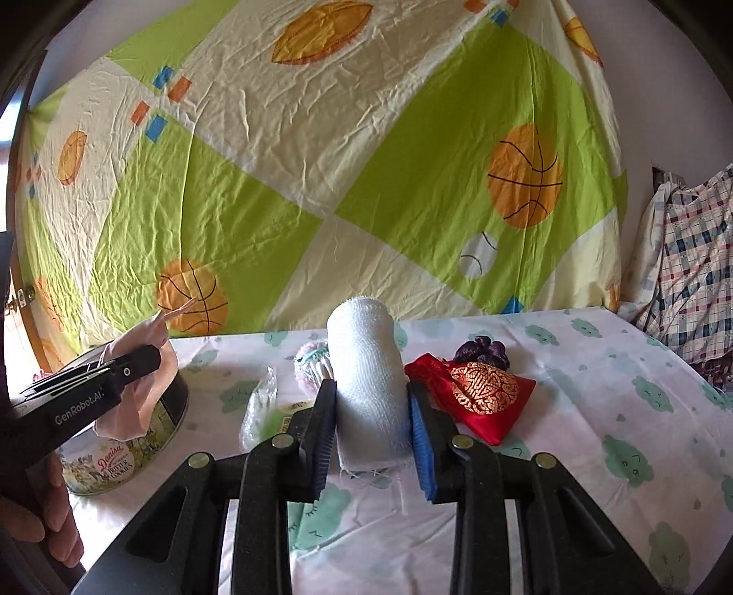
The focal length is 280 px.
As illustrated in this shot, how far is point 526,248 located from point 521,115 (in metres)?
0.21

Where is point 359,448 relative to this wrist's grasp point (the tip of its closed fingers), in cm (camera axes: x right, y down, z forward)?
(-0.5, 1.5, -2.9)

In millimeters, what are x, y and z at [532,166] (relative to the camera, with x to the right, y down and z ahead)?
(240, -220, 324)

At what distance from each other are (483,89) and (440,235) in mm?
243

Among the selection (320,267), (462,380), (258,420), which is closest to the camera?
(258,420)

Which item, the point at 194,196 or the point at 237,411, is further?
the point at 194,196

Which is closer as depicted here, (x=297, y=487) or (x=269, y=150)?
(x=297, y=487)

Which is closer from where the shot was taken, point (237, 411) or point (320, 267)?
point (237, 411)

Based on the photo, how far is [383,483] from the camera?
0.18 metres

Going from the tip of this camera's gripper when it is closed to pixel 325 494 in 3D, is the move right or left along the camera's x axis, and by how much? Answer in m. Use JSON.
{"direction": "left", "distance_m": 0.033}

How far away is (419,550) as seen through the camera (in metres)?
0.12

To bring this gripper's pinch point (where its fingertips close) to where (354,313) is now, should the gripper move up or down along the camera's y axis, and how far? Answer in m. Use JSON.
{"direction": "up", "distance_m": 0.037}

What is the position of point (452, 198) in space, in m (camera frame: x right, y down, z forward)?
(0.117, -0.165, 0.363)

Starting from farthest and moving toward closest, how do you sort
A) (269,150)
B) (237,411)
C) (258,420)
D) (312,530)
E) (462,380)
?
(269,150) > (237,411) > (462,380) > (258,420) > (312,530)

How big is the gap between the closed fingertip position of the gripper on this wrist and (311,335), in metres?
0.30

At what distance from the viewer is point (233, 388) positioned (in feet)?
1.01

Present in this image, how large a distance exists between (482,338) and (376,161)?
10.08 inches

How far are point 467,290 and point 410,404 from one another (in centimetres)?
34.0

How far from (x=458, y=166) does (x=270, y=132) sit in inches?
10.31

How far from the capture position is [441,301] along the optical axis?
420 mm

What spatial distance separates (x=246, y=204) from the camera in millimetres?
336

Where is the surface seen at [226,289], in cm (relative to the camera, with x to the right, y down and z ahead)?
(-22.2, -3.9, 39.5)

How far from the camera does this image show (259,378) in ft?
1.07

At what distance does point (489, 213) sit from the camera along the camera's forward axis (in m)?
0.36

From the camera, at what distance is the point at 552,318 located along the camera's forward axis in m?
0.39

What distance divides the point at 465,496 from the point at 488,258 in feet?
1.27

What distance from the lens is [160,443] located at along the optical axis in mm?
204
